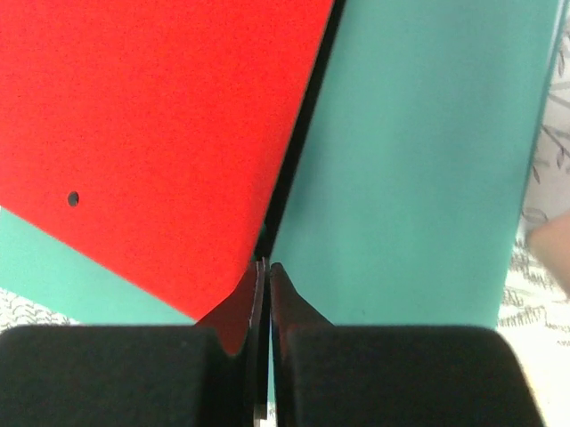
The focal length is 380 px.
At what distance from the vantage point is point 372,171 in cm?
16.1

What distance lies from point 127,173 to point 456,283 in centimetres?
15.5

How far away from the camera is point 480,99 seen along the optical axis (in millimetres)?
142

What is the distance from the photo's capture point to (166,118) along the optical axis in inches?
6.87

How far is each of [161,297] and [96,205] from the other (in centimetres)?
6.0

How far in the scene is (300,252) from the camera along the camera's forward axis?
17.7 centimetres

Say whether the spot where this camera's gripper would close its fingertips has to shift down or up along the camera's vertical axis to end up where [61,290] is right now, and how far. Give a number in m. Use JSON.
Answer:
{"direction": "down", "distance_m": 0.028}

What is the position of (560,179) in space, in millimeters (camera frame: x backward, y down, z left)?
(-135, -12, -96)

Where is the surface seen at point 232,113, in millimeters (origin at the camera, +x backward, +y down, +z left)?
(-161, -42, 22)

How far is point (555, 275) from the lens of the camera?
0.415 ft

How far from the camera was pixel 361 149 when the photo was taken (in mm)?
162

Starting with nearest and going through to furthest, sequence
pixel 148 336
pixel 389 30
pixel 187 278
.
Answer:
pixel 148 336, pixel 389 30, pixel 187 278

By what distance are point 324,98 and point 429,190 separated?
5.9cm

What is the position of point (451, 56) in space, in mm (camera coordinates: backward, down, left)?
(-145, -59, -63)

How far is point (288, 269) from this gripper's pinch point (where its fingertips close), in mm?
34

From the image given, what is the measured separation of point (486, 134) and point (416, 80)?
3.4cm

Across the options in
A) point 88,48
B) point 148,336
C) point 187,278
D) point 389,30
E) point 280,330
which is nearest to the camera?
point 148,336

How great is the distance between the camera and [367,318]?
0.17 metres

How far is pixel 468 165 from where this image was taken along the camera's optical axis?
0.15 metres

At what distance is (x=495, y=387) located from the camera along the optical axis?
0.03 meters

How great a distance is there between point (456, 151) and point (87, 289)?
213 millimetres

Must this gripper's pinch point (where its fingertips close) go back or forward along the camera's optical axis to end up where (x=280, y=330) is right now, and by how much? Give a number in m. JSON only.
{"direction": "back", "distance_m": 0.069}

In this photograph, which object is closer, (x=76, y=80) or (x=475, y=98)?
(x=475, y=98)

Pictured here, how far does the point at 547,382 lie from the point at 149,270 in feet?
0.56

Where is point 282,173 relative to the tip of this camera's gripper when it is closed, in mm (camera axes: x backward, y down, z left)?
(-19, -38, -5)

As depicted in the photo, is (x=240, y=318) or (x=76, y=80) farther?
(x=76, y=80)

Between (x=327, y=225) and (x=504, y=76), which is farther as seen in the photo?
(x=327, y=225)
